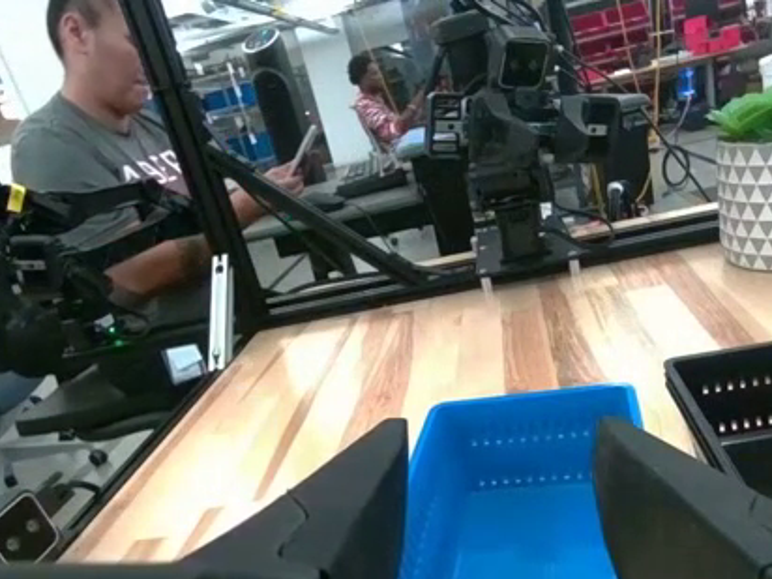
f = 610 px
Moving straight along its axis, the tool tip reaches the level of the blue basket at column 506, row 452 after 8.3 in.
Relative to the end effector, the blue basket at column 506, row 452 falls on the right.
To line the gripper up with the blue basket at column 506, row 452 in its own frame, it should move 1.1 in to the right and 5.1 in down.
